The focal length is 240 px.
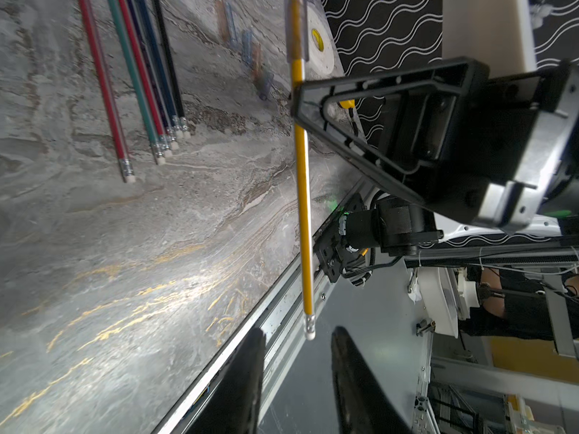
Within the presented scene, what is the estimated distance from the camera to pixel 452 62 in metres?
0.106

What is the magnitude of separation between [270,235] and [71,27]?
0.246 m

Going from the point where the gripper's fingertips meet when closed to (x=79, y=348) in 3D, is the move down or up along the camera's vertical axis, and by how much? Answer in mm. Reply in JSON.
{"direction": "down", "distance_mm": 35}

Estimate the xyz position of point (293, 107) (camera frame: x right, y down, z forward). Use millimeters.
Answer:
(2, -46, 105)

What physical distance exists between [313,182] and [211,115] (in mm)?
190

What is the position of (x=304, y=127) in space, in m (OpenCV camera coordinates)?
(0.007, -0.039, 0.111)

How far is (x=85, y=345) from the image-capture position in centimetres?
17.2

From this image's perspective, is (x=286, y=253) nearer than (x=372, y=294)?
Yes

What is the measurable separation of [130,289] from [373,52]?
64.6 centimetres

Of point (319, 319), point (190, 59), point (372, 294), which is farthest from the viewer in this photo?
point (372, 294)

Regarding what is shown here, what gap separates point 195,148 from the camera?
24.9 cm

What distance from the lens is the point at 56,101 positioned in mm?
174

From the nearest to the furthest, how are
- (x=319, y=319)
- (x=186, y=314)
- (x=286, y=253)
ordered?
(x=186, y=314) < (x=286, y=253) < (x=319, y=319)

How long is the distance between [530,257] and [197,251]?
2.109 ft

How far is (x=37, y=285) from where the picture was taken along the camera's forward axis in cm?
15.8

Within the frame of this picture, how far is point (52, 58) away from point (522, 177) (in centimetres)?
29.3

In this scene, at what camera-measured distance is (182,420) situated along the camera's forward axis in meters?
0.211

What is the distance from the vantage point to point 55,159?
17.0 centimetres

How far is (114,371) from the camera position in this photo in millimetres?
182

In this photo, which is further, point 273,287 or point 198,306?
point 273,287

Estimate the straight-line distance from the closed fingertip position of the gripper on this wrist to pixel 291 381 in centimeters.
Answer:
24.7

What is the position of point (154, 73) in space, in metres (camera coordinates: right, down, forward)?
(-0.124, -0.124, 0.224)

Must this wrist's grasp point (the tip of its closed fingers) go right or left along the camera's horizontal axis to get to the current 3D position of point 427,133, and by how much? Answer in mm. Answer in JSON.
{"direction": "right", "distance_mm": 66}

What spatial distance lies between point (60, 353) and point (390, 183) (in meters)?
0.222

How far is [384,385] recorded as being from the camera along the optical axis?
48.2 cm

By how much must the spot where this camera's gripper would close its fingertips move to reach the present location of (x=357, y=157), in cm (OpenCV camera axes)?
(3.0, -7.4, 2.1)

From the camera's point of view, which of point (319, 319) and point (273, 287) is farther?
point (319, 319)
